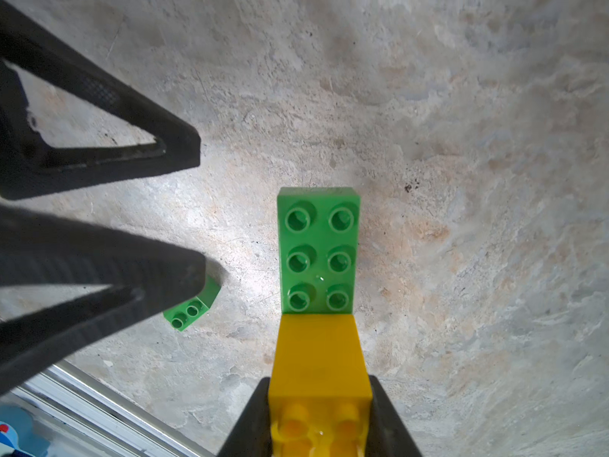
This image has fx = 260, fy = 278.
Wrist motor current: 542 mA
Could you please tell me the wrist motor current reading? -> 542 mA
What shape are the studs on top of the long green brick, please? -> Round, with hollow centres.
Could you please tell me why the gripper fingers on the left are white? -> They're actually black.
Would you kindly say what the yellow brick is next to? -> The yellow brick is right next to the long green brick.
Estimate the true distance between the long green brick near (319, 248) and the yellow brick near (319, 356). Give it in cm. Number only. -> 3.7
